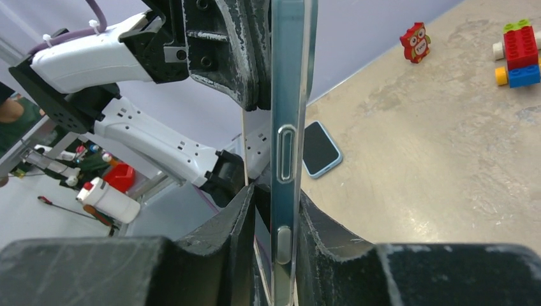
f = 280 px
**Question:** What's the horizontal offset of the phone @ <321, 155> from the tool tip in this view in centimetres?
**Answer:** Right by 9.7 cm.

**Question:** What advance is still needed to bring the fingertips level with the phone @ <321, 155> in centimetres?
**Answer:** 30.7 cm.

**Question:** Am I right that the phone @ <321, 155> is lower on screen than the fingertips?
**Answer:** No.

